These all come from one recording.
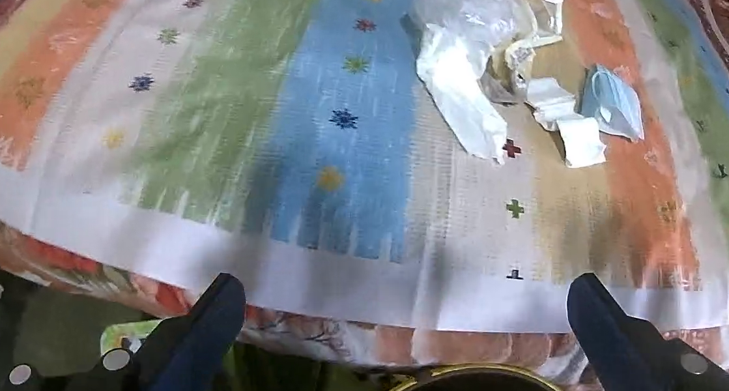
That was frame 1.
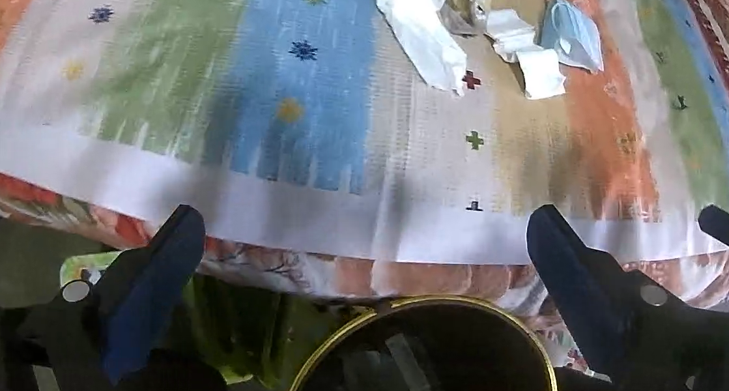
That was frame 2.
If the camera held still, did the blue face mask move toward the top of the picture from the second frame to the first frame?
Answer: no
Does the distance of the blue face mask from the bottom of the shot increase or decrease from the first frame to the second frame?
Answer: increase
